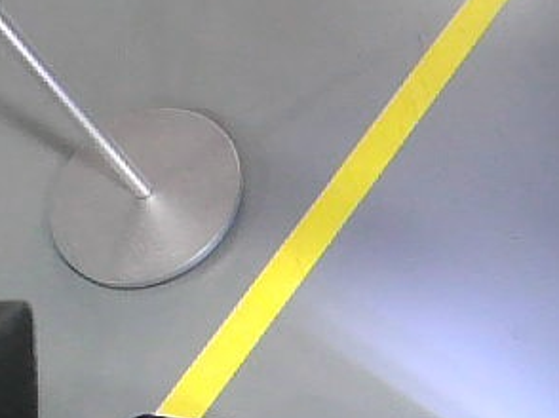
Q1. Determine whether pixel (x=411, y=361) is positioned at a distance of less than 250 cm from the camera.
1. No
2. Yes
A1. 2

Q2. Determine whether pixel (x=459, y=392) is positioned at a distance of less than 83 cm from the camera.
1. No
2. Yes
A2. 1

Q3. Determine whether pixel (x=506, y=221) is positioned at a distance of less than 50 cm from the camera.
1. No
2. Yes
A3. 1

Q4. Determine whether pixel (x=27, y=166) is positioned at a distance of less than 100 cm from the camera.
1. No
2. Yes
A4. 1

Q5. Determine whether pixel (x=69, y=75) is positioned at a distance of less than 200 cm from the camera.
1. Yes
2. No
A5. 1

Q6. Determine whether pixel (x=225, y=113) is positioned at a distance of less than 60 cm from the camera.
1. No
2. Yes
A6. 1

